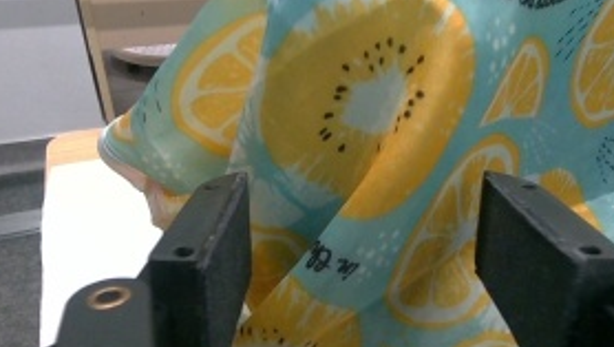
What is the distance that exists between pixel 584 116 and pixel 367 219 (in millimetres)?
89

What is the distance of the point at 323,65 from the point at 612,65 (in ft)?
0.32

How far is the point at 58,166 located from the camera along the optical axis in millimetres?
461

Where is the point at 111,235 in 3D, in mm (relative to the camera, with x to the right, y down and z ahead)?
(-158, 50, 389)

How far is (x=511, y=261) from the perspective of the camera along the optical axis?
8.4cm

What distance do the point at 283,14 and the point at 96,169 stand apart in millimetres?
425

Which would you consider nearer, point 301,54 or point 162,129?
point 301,54

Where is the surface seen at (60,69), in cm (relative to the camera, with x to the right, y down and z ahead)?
(-69.9, -29.4, 137.3)

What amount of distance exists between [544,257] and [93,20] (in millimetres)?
1513

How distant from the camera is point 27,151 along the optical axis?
146.3cm

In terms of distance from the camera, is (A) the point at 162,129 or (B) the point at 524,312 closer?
(B) the point at 524,312

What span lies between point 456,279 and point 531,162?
0.04 meters

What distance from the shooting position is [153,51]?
1.92m

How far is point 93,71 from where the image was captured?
4.668ft

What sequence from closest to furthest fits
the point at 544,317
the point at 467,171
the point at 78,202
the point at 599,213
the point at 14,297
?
the point at 544,317, the point at 467,171, the point at 599,213, the point at 78,202, the point at 14,297

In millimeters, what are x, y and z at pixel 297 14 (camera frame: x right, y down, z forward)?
(-2, -28, 86)

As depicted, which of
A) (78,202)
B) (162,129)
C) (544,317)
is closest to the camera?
(544,317)

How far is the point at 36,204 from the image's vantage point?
4.378 feet

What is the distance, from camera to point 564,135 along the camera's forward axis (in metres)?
0.13

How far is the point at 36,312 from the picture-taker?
104.7cm

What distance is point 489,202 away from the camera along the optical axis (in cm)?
9.3

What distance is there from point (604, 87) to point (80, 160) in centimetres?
46.8

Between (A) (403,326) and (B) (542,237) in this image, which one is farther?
(A) (403,326)
